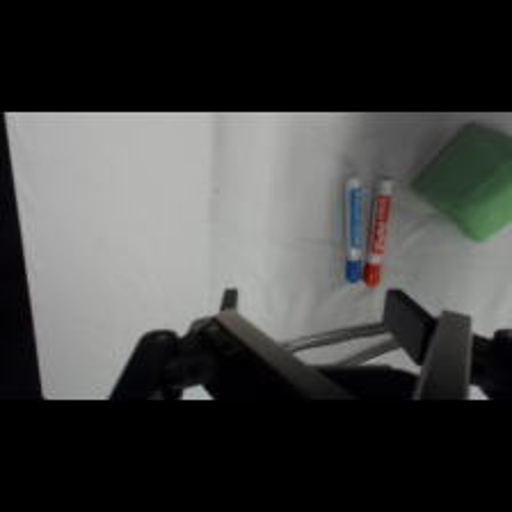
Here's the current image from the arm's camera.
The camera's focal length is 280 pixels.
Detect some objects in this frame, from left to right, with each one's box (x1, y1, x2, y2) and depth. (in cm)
1. blue marker: [345, 178, 361, 283], 32.1 cm
2. red marker: [363, 181, 393, 288], 31.6 cm
3. green block: [411, 123, 512, 242], 26.3 cm

